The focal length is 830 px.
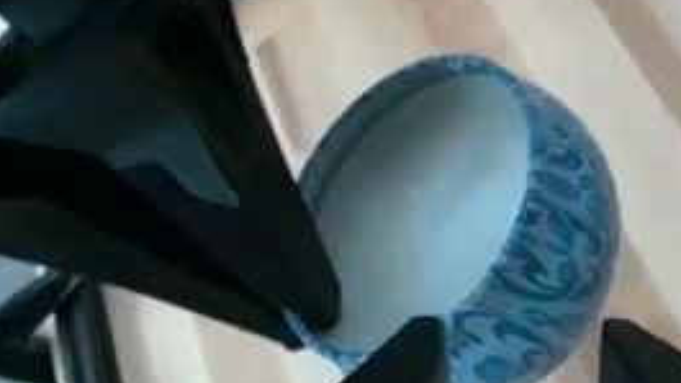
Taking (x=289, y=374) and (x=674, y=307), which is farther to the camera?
(x=289, y=374)

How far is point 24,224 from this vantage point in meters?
0.130

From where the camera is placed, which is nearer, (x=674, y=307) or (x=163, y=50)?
(x=163, y=50)

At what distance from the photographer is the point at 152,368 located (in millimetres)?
460

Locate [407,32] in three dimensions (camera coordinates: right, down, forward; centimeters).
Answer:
(3.7, -8.6, 45.3)

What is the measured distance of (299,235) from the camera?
14.5cm

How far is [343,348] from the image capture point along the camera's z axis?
14.8cm

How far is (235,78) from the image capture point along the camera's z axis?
142mm

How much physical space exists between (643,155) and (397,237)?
0.242 meters

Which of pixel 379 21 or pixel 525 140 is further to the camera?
pixel 379 21

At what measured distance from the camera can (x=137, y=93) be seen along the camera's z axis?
0.379ft

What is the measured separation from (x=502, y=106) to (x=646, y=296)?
0.230 metres

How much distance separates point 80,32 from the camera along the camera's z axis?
0.354 ft

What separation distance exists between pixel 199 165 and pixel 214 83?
0.051 ft

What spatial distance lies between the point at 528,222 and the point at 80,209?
0.067 meters

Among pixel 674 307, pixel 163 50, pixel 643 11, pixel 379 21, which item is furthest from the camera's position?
pixel 379 21

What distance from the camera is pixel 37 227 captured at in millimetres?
131

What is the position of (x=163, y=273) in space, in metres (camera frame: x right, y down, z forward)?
(-0.028, 0.014, 0.141)

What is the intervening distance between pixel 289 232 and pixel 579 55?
288 millimetres

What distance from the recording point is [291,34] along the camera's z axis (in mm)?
495

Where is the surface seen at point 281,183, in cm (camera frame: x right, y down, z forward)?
(-0.9, -0.1, 14.4)

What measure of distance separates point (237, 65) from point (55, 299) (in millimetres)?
372

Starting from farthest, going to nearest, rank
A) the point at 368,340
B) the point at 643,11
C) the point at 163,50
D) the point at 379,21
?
the point at 379,21 > the point at 643,11 > the point at 368,340 > the point at 163,50
